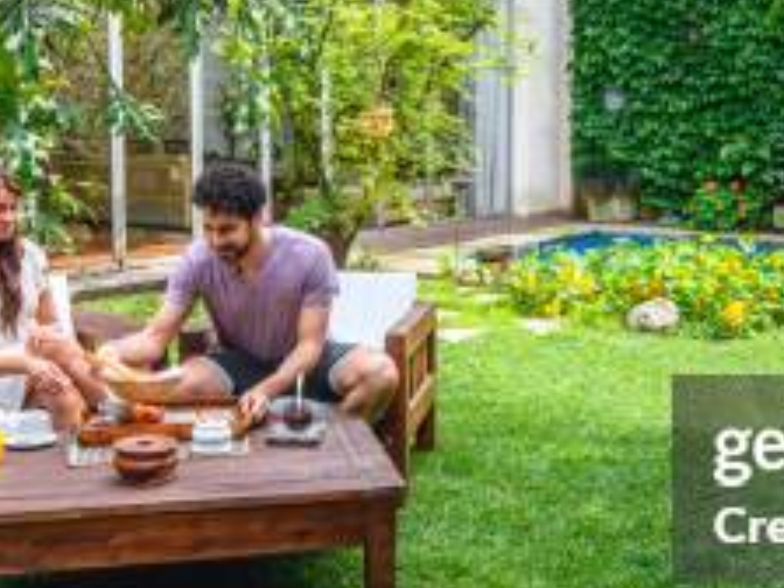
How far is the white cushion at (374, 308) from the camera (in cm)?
529.3
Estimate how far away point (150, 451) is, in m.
3.334
